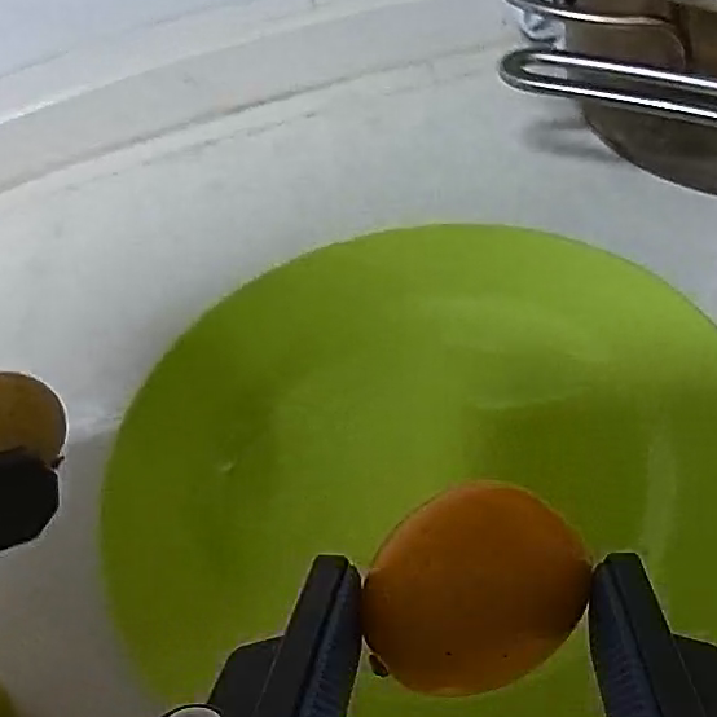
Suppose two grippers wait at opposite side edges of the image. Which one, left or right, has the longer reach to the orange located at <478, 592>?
left
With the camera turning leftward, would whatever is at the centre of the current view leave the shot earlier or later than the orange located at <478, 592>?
later
